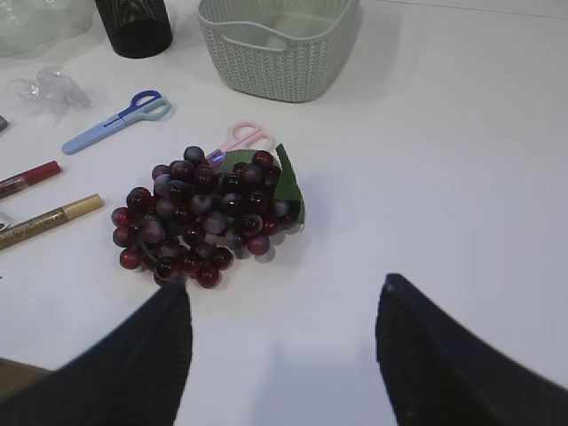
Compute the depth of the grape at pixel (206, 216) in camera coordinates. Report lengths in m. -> Its depth is about 0.343 m.
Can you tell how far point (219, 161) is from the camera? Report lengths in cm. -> Roughly 44.1 cm from the viewpoint.
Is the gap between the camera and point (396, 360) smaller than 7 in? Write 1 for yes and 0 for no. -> 1
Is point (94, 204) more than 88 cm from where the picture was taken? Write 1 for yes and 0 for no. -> 0
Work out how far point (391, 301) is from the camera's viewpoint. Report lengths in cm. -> Somewhere near 10.5 cm.
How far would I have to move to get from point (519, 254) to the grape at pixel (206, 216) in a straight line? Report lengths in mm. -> approx 267 mm
